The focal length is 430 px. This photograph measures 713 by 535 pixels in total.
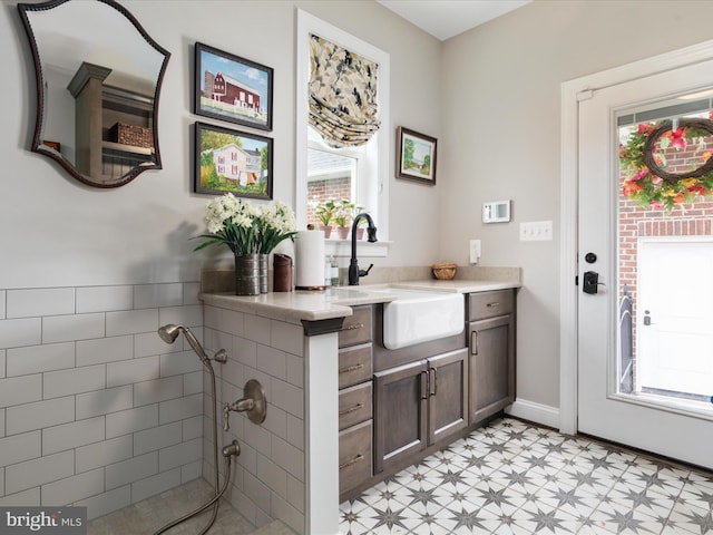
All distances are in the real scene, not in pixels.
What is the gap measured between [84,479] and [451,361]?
175 cm

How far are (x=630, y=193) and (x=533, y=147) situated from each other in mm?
668

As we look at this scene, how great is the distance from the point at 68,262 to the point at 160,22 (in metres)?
1.10

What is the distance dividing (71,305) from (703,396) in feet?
9.78

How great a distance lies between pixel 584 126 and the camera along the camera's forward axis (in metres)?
2.58

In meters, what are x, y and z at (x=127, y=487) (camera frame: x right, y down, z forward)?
(-0.96, 0.92, 1.79)

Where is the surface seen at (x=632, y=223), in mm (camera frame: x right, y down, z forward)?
(1555, -248, 2410)

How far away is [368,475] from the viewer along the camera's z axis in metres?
1.87

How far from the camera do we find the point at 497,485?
2012 millimetres

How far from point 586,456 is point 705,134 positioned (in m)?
1.79

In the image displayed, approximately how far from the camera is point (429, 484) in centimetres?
204

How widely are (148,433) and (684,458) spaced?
2.63 metres

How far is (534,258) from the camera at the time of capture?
281 centimetres

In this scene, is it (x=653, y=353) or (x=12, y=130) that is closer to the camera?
(x=12, y=130)

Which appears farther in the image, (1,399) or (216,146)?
(216,146)

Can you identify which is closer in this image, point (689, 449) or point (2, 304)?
point (2, 304)

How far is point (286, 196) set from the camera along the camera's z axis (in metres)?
2.33

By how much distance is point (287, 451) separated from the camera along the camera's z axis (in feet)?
4.95

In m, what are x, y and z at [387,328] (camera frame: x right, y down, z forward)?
(0.14, 0.27, 1.90)

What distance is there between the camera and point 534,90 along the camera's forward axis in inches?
111

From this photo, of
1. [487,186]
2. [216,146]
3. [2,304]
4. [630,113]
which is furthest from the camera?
[487,186]

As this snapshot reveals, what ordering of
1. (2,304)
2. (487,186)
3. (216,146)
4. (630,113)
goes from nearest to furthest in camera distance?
(2,304) → (216,146) → (630,113) → (487,186)

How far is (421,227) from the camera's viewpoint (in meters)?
3.17
